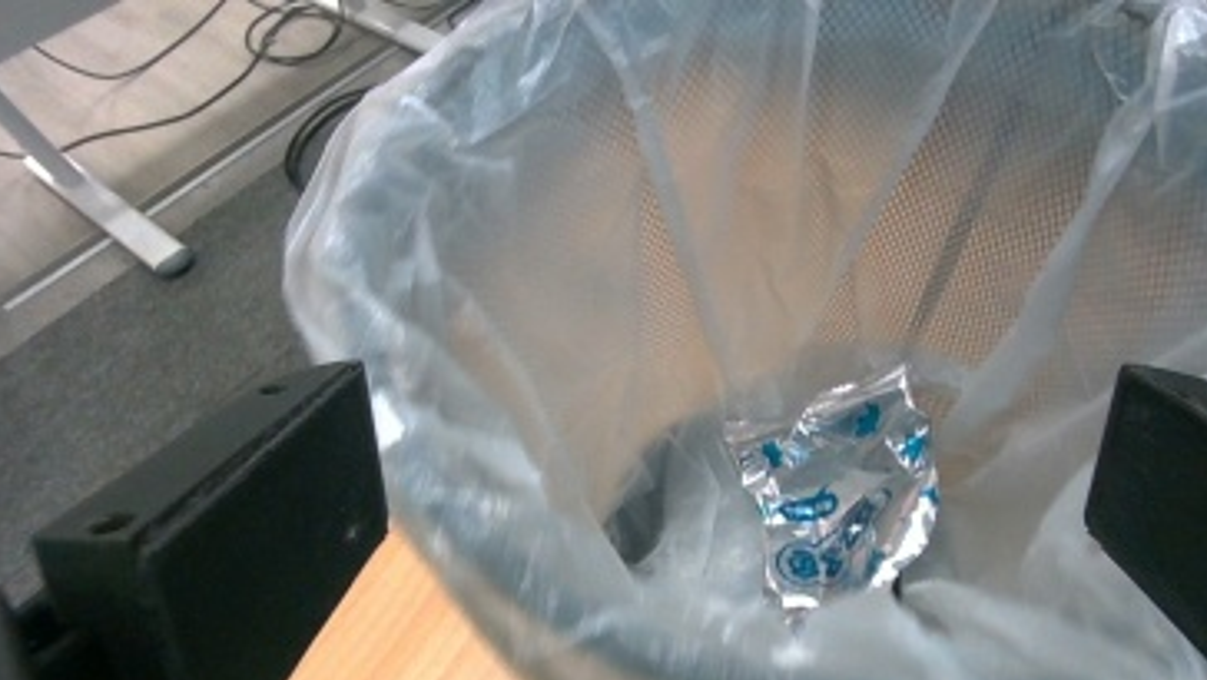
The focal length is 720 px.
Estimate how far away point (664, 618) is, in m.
0.11
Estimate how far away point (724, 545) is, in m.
0.37
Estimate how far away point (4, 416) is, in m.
1.20
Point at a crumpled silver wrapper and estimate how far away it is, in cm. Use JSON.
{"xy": [840, 499], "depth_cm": 36.5}
